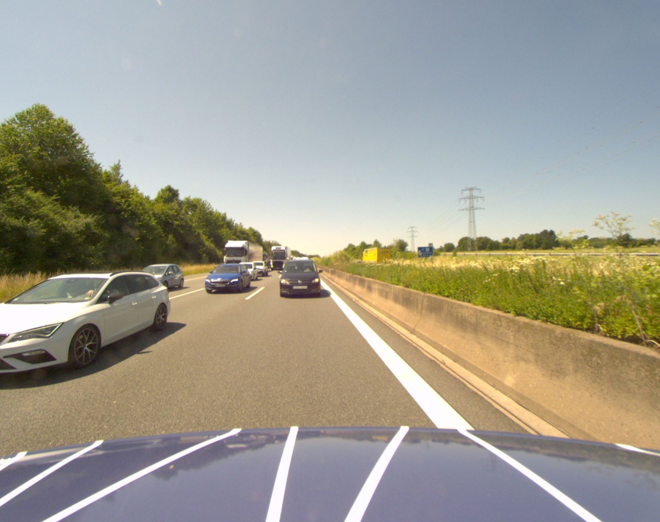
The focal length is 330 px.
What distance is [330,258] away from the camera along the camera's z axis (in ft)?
106

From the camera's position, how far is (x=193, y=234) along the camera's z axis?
57.3 meters

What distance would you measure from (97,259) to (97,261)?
0.12 meters

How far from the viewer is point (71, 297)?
570cm

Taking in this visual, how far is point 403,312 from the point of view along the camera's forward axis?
8.09 m

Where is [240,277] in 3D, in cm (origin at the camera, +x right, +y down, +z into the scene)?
(-463, 86, 1613)

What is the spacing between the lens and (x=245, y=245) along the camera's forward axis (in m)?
37.8

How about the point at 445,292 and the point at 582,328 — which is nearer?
the point at 582,328

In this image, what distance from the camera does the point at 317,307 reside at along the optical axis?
11.5 metres

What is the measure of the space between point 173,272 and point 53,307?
13.7 metres

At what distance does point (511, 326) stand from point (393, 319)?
4467 mm

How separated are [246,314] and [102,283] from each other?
4.92 metres

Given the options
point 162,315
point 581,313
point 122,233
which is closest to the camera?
point 581,313

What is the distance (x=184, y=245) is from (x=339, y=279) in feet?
123

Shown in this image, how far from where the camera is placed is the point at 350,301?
44.2ft

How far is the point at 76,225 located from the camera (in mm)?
21655

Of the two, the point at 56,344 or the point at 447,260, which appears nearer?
the point at 56,344

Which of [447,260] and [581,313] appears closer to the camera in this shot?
[581,313]

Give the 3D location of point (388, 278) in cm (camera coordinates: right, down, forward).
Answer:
(172, 55, 1031)

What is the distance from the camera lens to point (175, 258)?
1779 inches

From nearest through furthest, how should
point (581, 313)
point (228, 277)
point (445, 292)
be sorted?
point (581, 313)
point (445, 292)
point (228, 277)

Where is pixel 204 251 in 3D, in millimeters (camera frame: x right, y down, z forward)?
(-22243, -1624, 55147)

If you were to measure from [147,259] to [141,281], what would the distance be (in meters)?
30.9
